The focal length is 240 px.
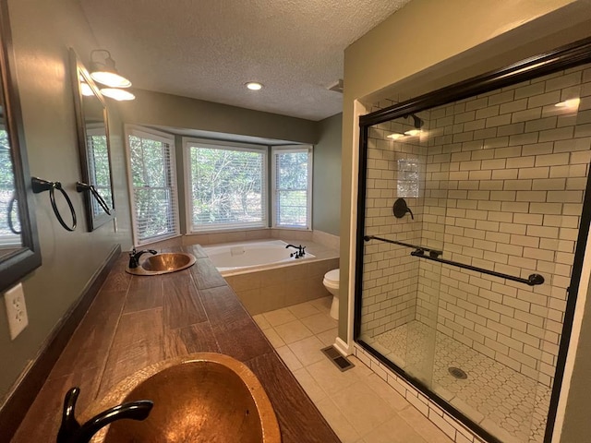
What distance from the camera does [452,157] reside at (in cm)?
217

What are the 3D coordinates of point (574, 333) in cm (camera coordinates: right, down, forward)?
(114, 46, 99)

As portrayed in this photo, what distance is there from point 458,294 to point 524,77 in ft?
5.91

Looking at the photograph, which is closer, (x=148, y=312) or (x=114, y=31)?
(x=148, y=312)

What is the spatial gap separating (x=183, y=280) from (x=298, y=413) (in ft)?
3.63

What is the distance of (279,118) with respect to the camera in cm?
345

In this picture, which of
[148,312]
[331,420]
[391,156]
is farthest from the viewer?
[391,156]

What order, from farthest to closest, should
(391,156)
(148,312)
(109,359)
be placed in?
(391,156) > (148,312) > (109,359)

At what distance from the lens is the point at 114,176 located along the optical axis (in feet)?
6.97

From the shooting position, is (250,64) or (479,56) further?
(250,64)

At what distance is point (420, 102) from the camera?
1466 mm

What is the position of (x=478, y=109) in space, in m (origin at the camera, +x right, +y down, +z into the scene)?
(1.49, -0.91, 1.97)

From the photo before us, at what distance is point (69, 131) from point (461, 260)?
283cm

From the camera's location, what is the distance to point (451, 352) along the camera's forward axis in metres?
2.08

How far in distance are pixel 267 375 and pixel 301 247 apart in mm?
2466

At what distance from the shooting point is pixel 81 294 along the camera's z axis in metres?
1.08

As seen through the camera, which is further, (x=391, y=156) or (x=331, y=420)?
(x=391, y=156)

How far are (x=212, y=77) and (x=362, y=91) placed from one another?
146 centimetres

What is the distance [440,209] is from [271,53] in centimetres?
200

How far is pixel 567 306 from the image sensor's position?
1.02 metres

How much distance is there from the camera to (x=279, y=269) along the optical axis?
2.85m

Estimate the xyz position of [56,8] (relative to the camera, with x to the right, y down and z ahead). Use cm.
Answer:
(-105, -94, 107)

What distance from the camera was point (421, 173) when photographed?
7.47ft
